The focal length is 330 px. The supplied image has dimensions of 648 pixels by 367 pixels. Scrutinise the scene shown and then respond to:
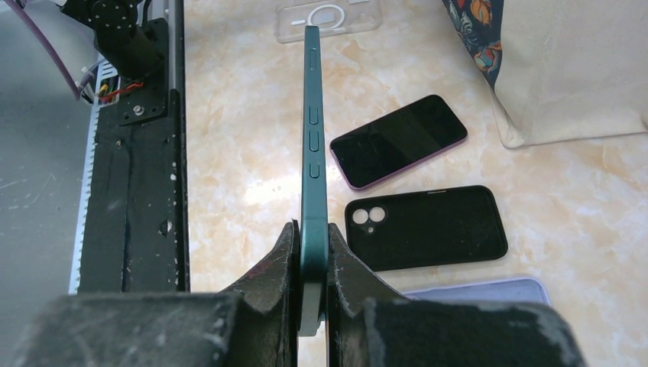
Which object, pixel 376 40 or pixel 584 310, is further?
pixel 376 40

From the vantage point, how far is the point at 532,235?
31.9 cm

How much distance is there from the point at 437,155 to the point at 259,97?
0.792 ft

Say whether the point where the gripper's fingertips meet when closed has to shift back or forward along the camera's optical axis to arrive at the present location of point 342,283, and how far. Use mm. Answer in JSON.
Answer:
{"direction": "back", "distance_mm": 67}

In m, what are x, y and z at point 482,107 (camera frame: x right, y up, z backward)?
(0.185, 0.092, -0.384)

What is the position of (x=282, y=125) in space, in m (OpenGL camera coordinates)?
(-0.053, 0.076, -0.418)

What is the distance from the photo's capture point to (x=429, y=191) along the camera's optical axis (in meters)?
0.34

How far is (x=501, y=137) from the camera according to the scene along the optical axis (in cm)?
36.3

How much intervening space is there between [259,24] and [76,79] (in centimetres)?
29.9

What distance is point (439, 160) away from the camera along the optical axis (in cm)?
36.5

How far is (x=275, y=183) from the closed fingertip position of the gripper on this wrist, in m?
0.24

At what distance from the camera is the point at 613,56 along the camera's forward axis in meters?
0.28

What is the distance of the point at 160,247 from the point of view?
1.224ft

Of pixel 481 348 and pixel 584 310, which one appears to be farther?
pixel 584 310

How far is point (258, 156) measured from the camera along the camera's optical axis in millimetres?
406

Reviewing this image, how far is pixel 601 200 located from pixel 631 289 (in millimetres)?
84

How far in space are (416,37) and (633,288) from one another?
35.9 cm

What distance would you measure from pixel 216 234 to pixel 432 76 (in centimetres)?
32.3

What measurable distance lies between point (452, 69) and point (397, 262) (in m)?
0.25

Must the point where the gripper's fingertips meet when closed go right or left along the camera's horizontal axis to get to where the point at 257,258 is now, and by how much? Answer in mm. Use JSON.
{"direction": "left", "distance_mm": 67}

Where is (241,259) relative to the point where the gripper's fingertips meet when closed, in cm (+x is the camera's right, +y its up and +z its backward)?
(-8.6, -5.9, -20.7)

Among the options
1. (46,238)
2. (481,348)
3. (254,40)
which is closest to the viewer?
(481,348)

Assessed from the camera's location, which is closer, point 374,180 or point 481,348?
point 481,348

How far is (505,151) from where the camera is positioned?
1.174 feet

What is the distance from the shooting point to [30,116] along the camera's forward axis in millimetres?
490

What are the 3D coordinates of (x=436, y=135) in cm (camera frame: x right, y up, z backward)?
(12.6, 5.6, -37.0)

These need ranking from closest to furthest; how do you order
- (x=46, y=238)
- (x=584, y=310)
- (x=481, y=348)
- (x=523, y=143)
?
(x=481, y=348) < (x=584, y=310) < (x=523, y=143) < (x=46, y=238)
